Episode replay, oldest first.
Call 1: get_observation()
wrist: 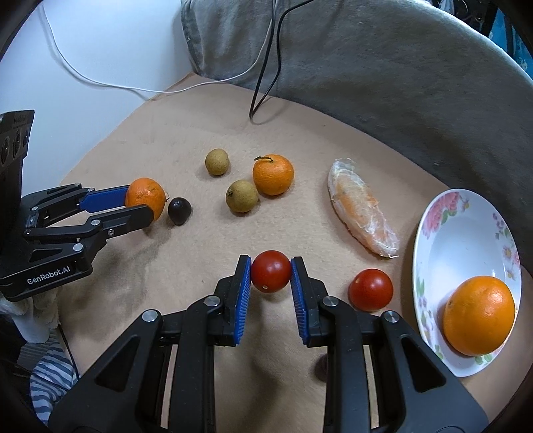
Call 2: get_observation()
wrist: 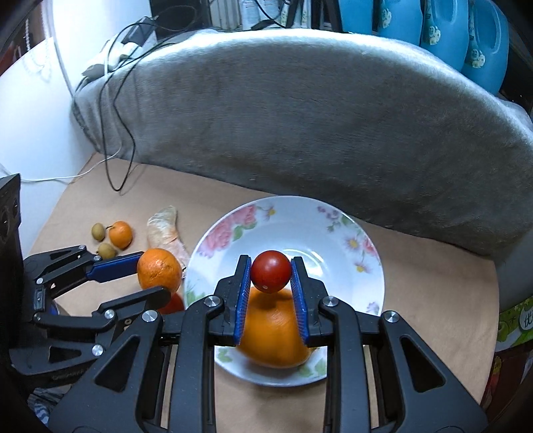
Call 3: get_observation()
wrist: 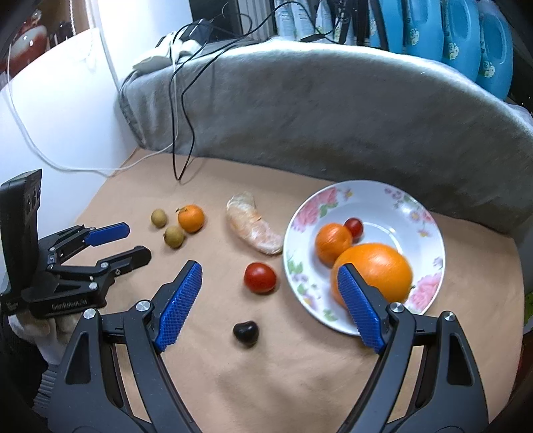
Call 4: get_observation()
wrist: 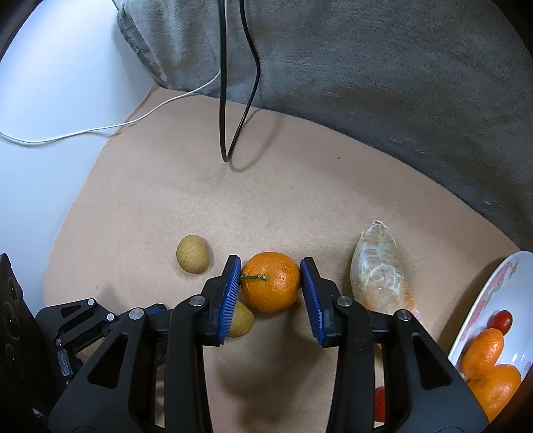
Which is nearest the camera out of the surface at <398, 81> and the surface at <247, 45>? The surface at <398, 81>
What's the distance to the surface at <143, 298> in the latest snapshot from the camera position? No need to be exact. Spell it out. One hundred forty-two millimetres
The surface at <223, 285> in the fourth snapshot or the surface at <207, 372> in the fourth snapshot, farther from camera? The surface at <207, 372> in the fourth snapshot
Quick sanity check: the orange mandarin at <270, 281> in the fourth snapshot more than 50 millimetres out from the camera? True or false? True
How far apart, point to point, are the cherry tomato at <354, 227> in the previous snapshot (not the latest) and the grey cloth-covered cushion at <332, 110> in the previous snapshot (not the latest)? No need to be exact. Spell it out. One hundred thirty-four millimetres
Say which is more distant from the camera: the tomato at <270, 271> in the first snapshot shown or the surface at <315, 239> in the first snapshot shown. The surface at <315, 239> in the first snapshot shown
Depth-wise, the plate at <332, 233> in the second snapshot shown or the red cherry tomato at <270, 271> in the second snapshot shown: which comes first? The red cherry tomato
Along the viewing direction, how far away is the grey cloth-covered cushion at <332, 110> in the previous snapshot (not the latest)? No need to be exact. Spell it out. Two hundred eight millimetres
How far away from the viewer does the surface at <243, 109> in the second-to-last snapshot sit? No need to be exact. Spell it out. Two hundred sixty-one millimetres
